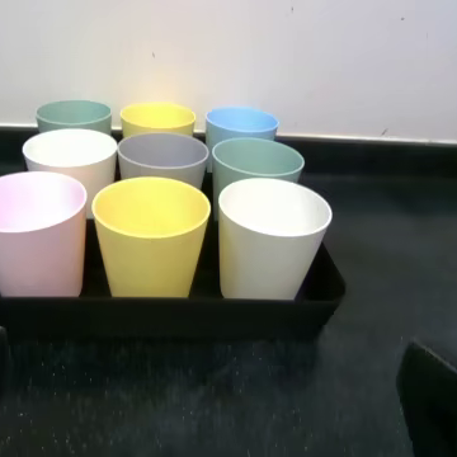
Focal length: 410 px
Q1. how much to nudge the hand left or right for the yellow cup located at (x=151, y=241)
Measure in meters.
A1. About 0.027 m to the left, I think.

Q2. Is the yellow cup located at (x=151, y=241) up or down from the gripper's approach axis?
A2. For pointing at the yellow cup located at (x=151, y=241), the required vertical shift in the gripper's frame is down.

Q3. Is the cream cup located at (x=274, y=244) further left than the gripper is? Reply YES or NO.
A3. NO.

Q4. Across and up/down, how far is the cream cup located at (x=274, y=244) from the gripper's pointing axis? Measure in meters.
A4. Aligning the claw with the cream cup located at (x=274, y=244) in the gripper's frame takes 0.046 m to the right and 0.045 m down.

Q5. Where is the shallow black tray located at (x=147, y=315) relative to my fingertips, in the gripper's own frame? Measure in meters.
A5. The gripper should go 0.032 m to the left, 0.095 m down and 0.142 m forward.

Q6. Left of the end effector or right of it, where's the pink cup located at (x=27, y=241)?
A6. Hmm, left.

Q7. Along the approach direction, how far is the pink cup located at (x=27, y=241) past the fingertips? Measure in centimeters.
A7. Something like 13.7 cm.

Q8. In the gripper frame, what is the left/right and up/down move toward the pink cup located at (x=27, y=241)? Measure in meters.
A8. In the tool frame, pointing the fingers straight at the pink cup located at (x=27, y=241) calls for a shift of 0.101 m to the left and 0.040 m down.

